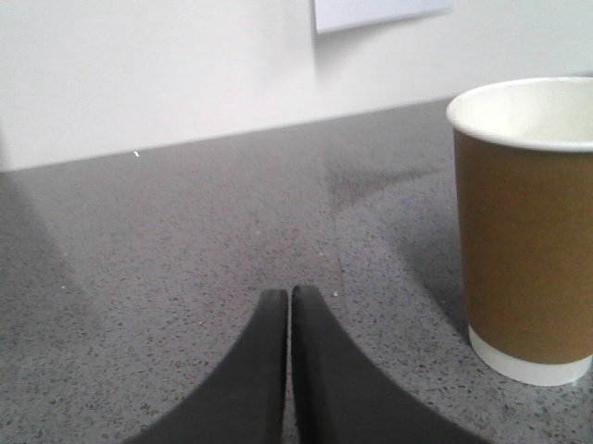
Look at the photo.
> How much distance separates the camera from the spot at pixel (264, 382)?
Depth: 7.4 centimetres.
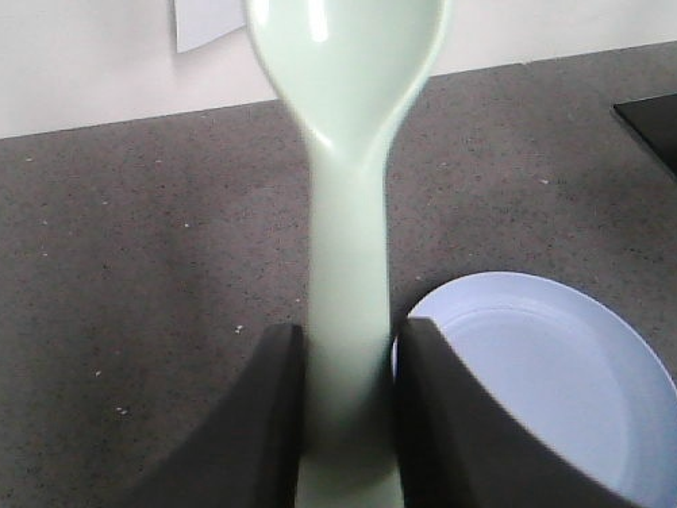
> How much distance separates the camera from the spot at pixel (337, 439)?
Depth: 10.3 centimetres.
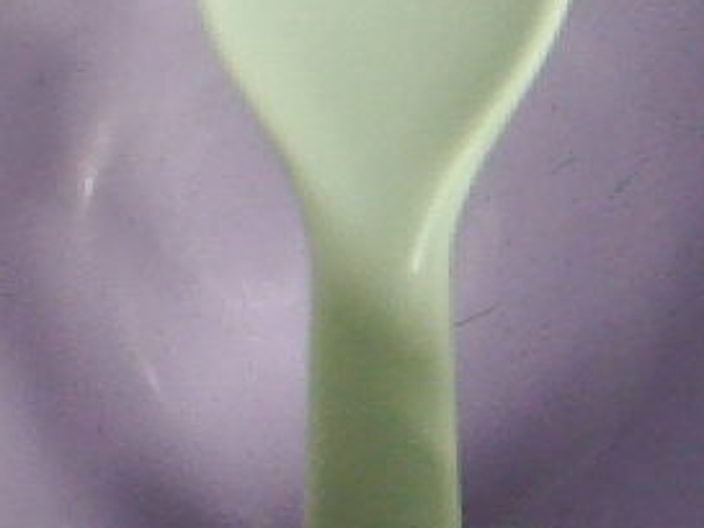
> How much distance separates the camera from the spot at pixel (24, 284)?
Depth: 16.5 centimetres.
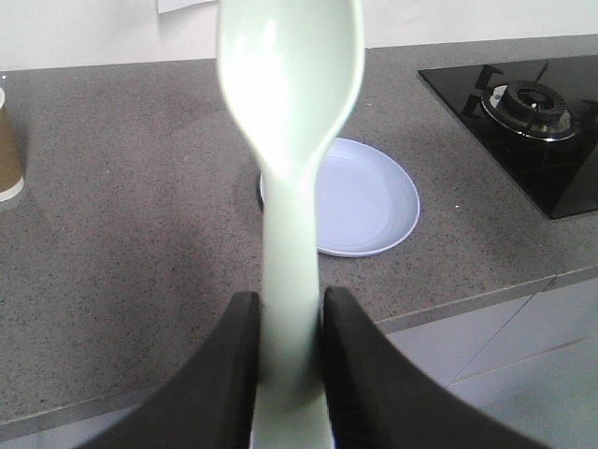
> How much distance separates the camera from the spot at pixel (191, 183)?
Depth: 64.3 centimetres.
